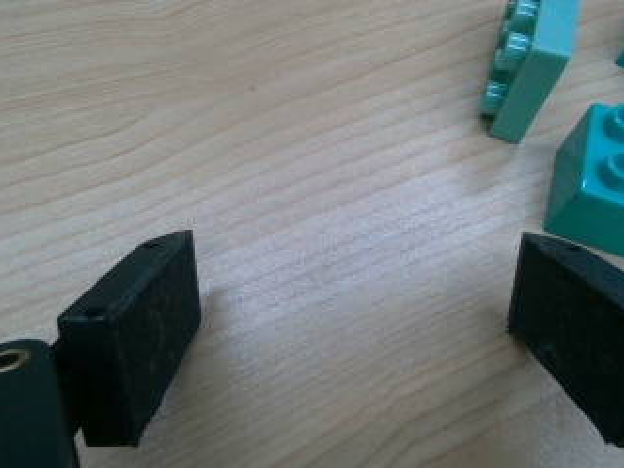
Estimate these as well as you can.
**Question:** Which of these is closer to the viewer: the light green long block near (533, 59) or pixel (30, 69)?
A: the light green long block near (533, 59)
B: pixel (30, 69)
**Answer:** A

**Question:** Roughly how far is the light green long block near (533, 59) from pixel (498, 227) in the actual scene?
A: 2.4 in
B: 1.7 in
C: 1.2 in
D: 3.4 in
**Answer:** B

**Question:** Tell me the distance between pixel (369, 238) and pixel (30, 69).
A: 5.1 in
B: 10.1 in
C: 14.2 in
D: 7.2 in
**Answer:** A

